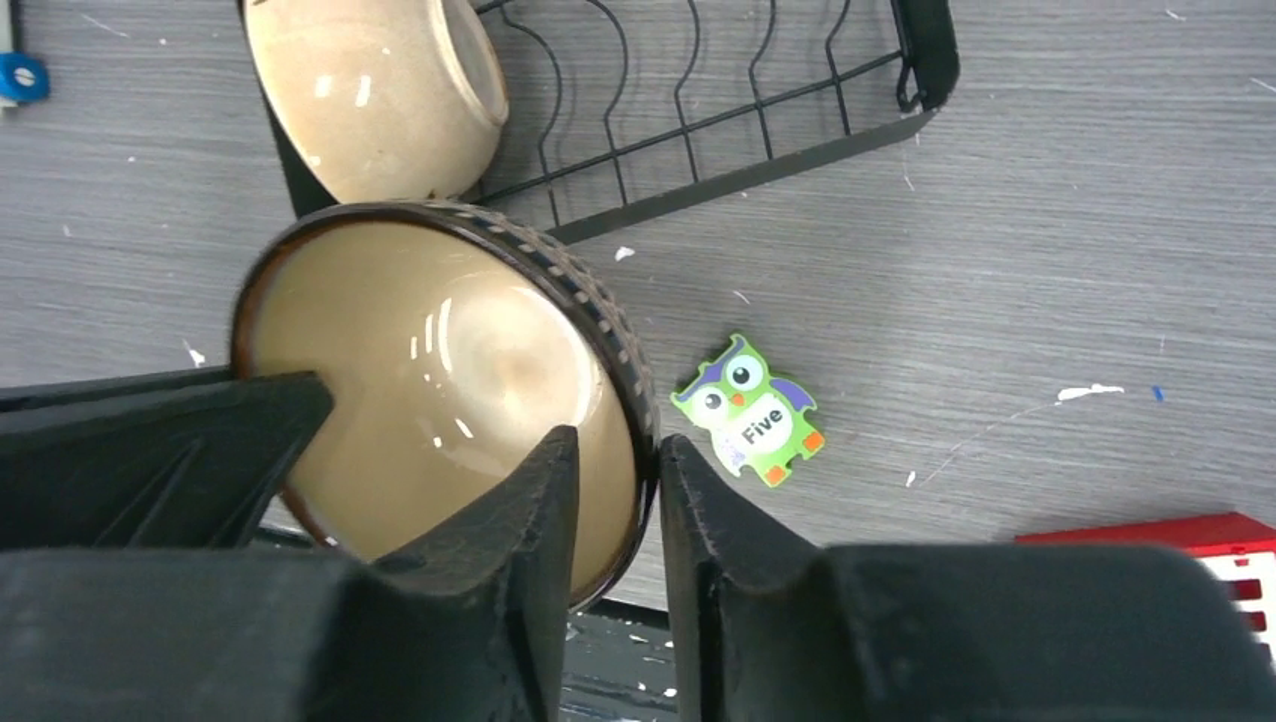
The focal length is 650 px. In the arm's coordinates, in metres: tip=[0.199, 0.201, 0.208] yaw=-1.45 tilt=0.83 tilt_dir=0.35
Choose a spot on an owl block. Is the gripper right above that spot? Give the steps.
Owl block: pixel (747, 405)
Where the gripper would land: (628, 439)
Offset right in the picture ≈ 0.020 m
Offset up in the picture ≈ -0.012 m, after correcting for the viewing angle (in raw pixels, the point is above the landing spot)
Picture right, in the arm's axes = (cos(yaw), sin(yaw)) = (cos(-1.45), sin(-1.45)) = (0.121, -0.993)
Picture up, in the arm's axes = (-sin(yaw), cos(yaw)) = (0.993, 0.121)
Move = offset right * picture right + offset up * picture up = 0.020 * (0.121, -0.993) + (-0.012) * (0.993, 0.121) = (-0.009, -0.021) m
Goal = tip + move = (0.199, 0.201) + (-0.009, -0.021) = (0.190, 0.180) m
Length of the move = sqrt((-0.009)^2 + (-0.021)^2) = 0.023 m
Lined up (within 0.02 m)? 0.023 >= 0.02, so no
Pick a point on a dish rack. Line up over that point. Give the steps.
Dish rack: pixel (667, 119)
Where the gripper would land: (628, 439)
Offset right in the picture ≈ -0.021 m, after correcting for the viewing angle (in raw pixels, the point is right of the landing spot)
Offset up in the picture ≈ 0.127 m
Picture right, in the arm's axes = (cos(yaw), sin(yaw)) = (cos(-1.45), sin(-1.45)) = (0.121, -0.993)
Picture up, in the arm's axes = (-sin(yaw), cos(yaw)) = (0.993, 0.121)
Move = offset right * picture right + offset up * picture up = -0.021 * (0.121, -0.993) + 0.127 * (0.993, 0.121) = (0.124, 0.036) m
Goal = tip + move = (0.199, 0.201) + (0.124, 0.036) = (0.323, 0.237) m
Length of the move = sqrt(0.124^2 + 0.036^2) = 0.129 m
Lined up before moving (within 0.02 m)? 0.129 >= 0.02, so no
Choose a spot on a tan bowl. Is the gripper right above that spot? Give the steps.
Tan bowl: pixel (378, 68)
Where the gripper would land: (628, 439)
Offset right in the picture ≈ -0.110 m
Offset up in the picture ≈ 0.122 m
Picture right, in the arm's axes = (cos(yaw), sin(yaw)) = (cos(-1.45), sin(-1.45)) = (0.121, -0.993)
Picture up, in the arm's axes = (-sin(yaw), cos(yaw)) = (0.993, 0.121)
Move = offset right * picture right + offset up * picture up = -0.110 * (0.121, -0.993) + 0.122 * (0.993, 0.121) = (0.108, 0.124) m
Goal = tip + move = (0.199, 0.201) + (0.108, 0.124) = (0.307, 0.325) m
Length of the move = sqrt(0.108^2 + 0.124^2) = 0.164 m
Lined up (within 0.02 m)? 0.164 >= 0.02, so no
